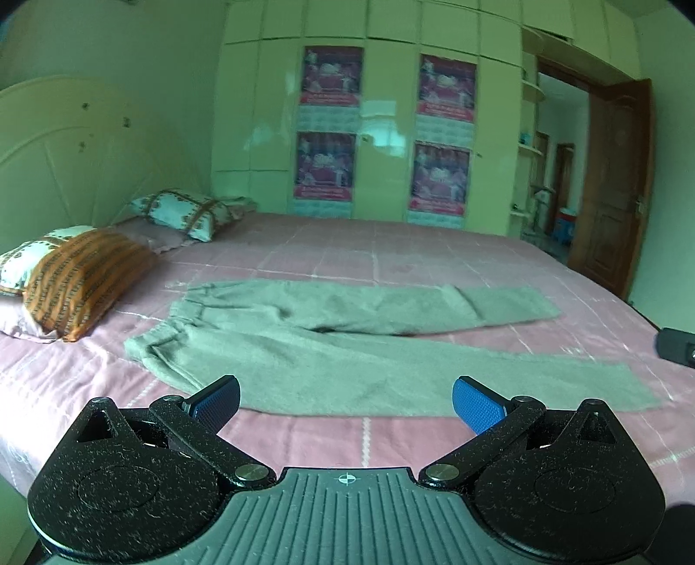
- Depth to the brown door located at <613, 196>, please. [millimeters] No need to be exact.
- About 1923 mm.
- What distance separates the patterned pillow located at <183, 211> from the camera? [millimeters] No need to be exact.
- About 1008 mm.
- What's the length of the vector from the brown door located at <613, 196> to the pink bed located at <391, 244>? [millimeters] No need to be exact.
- About 2282 mm.
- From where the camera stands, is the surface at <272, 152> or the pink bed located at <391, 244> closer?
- The pink bed located at <391, 244>.
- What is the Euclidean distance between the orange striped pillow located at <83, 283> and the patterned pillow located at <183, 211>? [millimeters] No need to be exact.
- About 588 mm.
